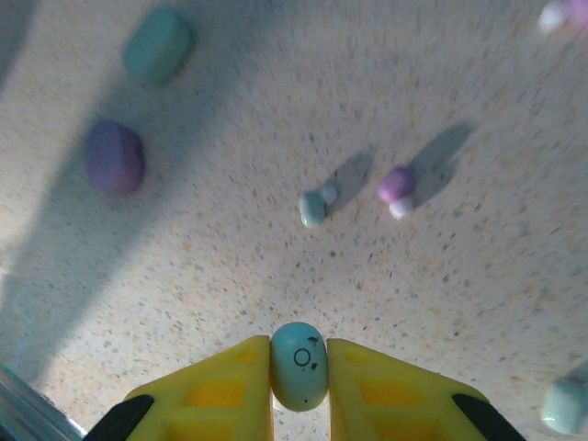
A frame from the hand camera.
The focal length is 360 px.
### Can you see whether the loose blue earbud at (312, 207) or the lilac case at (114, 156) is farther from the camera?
The lilac case.

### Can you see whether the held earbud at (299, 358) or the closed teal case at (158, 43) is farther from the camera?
The closed teal case.

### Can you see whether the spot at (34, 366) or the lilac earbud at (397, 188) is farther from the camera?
The spot at (34, 366).

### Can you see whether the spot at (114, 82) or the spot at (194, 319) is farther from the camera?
The spot at (114, 82).

